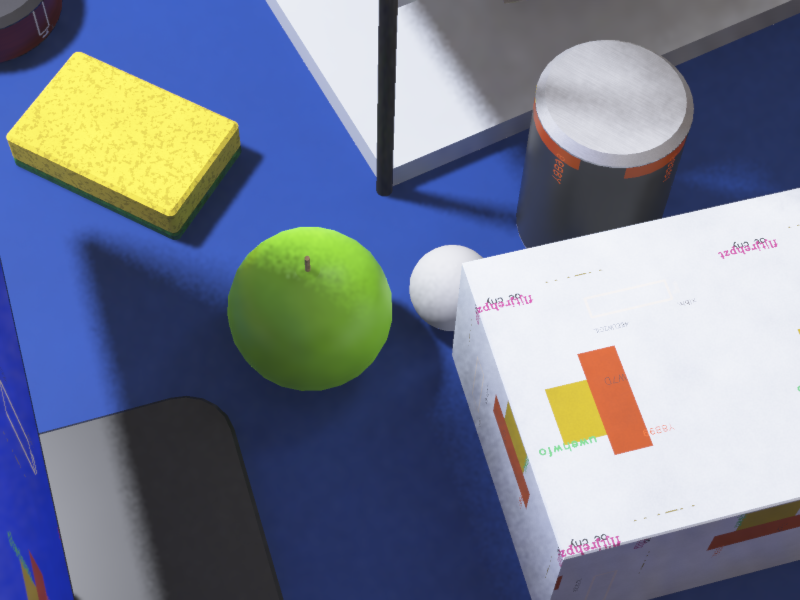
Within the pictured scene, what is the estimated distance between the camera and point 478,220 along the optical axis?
0.793 metres

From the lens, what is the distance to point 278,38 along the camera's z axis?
2.795 ft

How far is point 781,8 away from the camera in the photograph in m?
0.854

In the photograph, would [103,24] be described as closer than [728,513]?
No

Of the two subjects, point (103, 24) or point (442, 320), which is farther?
point (103, 24)

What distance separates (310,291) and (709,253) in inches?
7.16

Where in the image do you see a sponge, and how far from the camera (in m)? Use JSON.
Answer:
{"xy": [125, 144], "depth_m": 0.781}

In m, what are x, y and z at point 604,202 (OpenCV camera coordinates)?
(0.096, -0.046, 0.708)

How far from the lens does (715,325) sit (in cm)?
66.1

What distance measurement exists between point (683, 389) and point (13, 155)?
37.7cm

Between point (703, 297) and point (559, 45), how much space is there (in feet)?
0.724

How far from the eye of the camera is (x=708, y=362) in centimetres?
65.2

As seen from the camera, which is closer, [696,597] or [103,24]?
[696,597]

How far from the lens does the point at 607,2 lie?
84.9 centimetres

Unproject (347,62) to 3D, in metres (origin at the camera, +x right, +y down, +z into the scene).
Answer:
(-0.029, -0.130, 0.823)

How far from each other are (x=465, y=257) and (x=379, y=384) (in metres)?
0.076

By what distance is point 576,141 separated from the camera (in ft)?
2.246

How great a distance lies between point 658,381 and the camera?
64.7 cm
